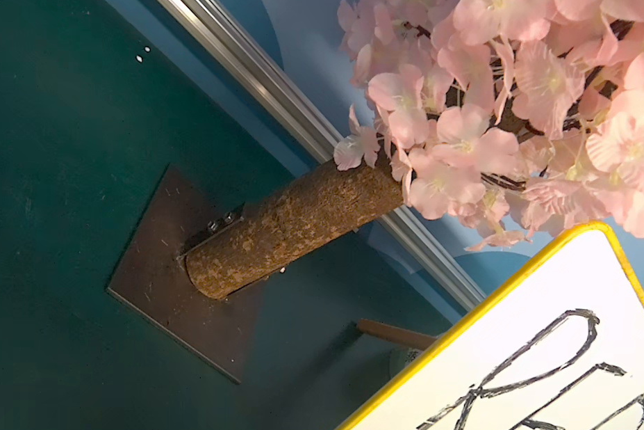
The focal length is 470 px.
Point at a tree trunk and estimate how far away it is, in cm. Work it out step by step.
Location: (332, 200)
Edges: (275, 193), (306, 253)
Size in pixels = √((306 − 275)² + (253 − 193)²) = 68 px
Actual size ≈ 4.8 cm
Distance from the camera = focal length × actual size / size in pixels = 470 × 4.8 / 68 = 33.2 cm
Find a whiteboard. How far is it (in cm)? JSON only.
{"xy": [554, 377], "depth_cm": 38.5}
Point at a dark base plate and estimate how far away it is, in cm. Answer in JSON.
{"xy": [212, 325], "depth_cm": 40.2}
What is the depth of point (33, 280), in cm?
30.6
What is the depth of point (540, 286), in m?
0.319
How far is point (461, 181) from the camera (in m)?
0.240
